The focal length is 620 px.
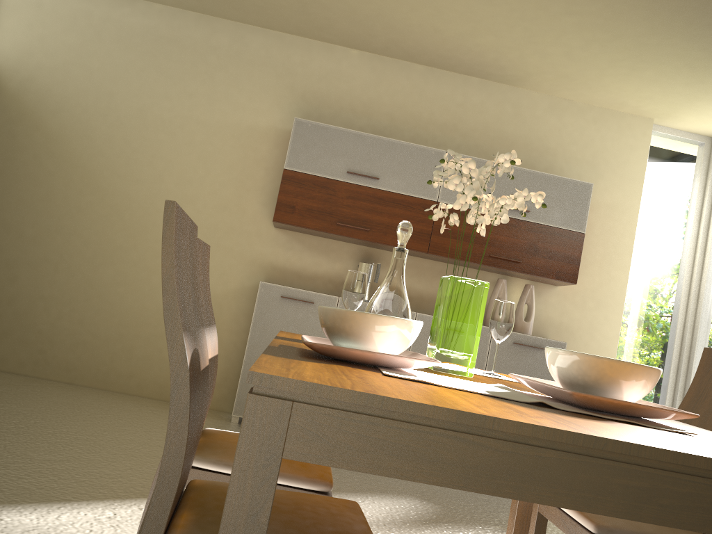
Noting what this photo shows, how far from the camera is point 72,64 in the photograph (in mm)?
4728

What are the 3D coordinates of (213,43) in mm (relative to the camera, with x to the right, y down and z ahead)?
(-1122, -1755, 4841)

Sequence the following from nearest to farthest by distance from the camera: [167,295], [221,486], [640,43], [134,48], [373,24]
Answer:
[167,295] → [221,486] → [640,43] → [373,24] → [134,48]

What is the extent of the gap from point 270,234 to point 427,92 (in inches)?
67.3

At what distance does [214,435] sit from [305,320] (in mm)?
2673

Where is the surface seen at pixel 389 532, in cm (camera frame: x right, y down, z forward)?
(15, 116, 269)

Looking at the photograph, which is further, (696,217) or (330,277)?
(696,217)

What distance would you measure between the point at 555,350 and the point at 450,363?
0.36m

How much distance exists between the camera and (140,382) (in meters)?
4.62

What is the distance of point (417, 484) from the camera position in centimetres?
362

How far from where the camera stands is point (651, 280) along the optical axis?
517cm

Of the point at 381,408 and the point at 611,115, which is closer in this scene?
the point at 381,408

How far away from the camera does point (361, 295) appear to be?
1.91m

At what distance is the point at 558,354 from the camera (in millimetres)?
1261

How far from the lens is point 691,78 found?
4.34 metres

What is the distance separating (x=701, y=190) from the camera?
207 inches

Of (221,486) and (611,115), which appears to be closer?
(221,486)

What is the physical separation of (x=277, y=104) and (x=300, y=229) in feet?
3.46

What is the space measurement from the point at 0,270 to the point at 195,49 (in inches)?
87.6

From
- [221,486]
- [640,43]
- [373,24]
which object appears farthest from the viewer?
[373,24]

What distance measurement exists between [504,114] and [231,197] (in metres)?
2.29

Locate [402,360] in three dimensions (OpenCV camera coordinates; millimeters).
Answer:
(91, 185, 1220)

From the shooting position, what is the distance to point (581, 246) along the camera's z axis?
465cm
